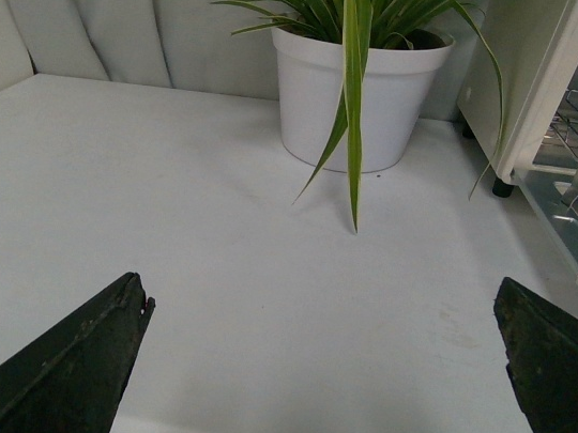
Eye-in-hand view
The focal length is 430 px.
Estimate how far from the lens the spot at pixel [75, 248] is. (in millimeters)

322 mm

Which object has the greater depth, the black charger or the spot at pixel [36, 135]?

no black charger in this image

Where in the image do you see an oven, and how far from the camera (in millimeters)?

[543, 65], 350 mm

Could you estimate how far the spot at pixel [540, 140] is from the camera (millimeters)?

380 mm

